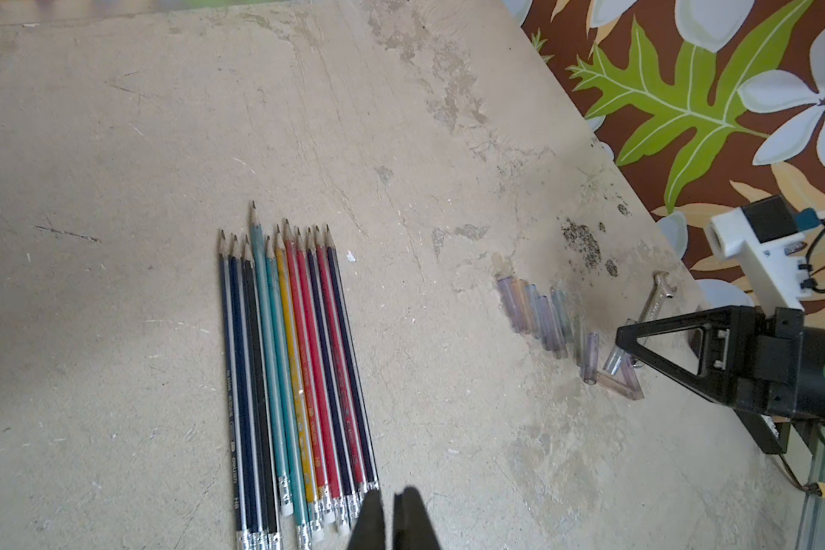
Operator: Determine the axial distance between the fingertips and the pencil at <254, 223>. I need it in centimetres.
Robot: around 20.7 cm
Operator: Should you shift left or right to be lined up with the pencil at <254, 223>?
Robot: left
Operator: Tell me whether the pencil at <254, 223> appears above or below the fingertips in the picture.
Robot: above
